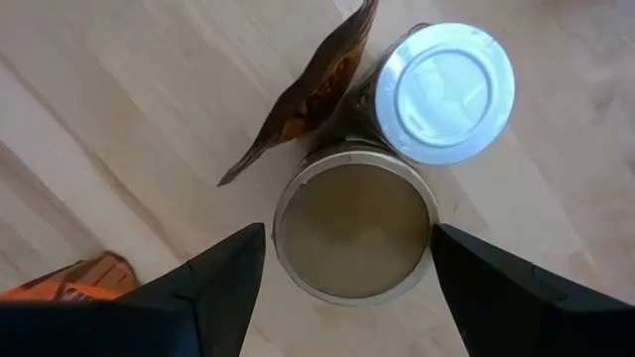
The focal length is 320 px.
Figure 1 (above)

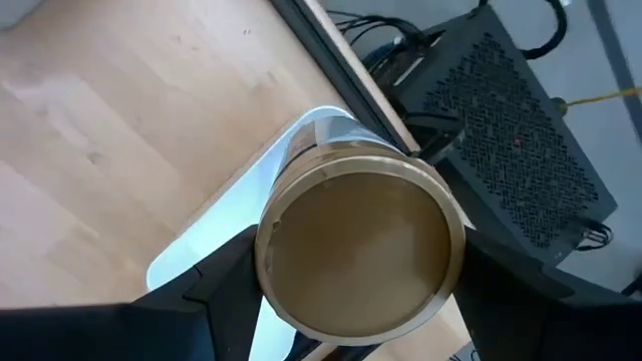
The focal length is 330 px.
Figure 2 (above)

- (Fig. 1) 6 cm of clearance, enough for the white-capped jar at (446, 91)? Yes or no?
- Yes
